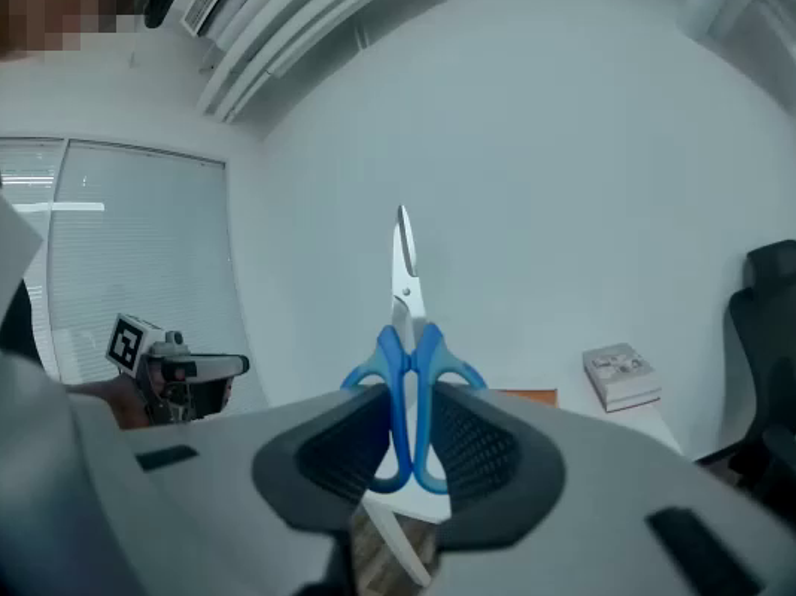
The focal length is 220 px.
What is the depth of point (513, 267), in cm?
76.5
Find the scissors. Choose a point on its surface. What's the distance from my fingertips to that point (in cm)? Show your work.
Where the fingertips would meet: pixel (398, 379), depth ≈ 10.7 cm
Scissors: pixel (430, 358), depth ≈ 11.1 cm
Forward = object depth − fingertip depth = 11.1 − 10.7 = 0.4 cm
Right of the fingertips ≈ 1.6 cm
Down from the fingertips ≈ -1.0 cm
Total distance = √(forward² + right² + down²) = √(0.4² + 1.6² + (-1.0)²) = 1.9 cm
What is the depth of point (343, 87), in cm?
102.7
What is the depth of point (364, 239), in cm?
104.1
